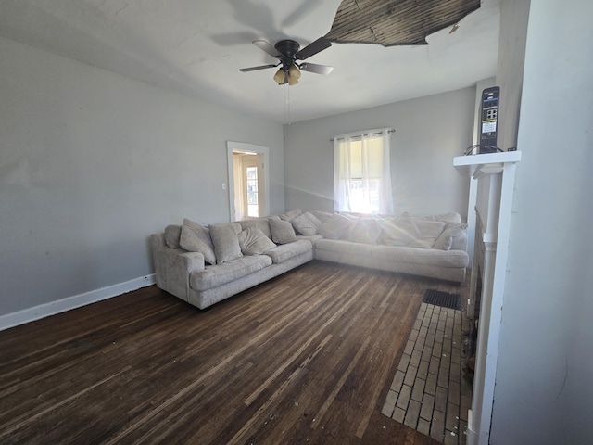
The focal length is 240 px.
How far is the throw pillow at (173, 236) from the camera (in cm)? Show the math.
Edges: (172, 224), (172, 248)
True size ≈ 30.0 cm
Size in the image = 248 - 224 = 24 px
Depth = focal length × true size / size in the image = 240 × 30.0 / 24 = 300.0 cm
